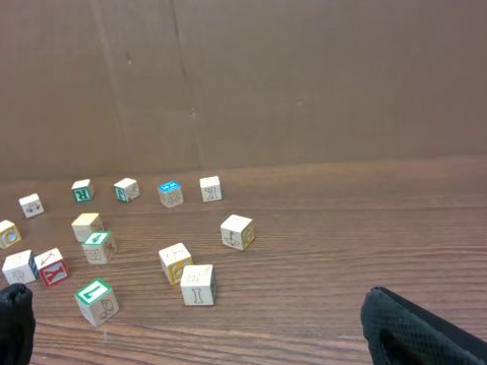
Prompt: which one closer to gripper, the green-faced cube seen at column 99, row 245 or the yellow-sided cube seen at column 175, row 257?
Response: the yellow-sided cube

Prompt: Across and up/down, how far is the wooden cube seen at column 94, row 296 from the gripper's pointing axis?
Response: left 0.114 m; down 0.172 m

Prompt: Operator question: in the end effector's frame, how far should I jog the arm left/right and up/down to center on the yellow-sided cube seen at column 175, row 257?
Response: left 0.035 m; down 0.159 m

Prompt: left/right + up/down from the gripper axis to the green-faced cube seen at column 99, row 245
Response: left 0.137 m; down 0.175 m

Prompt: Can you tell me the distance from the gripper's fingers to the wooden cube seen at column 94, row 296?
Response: 0.274 m

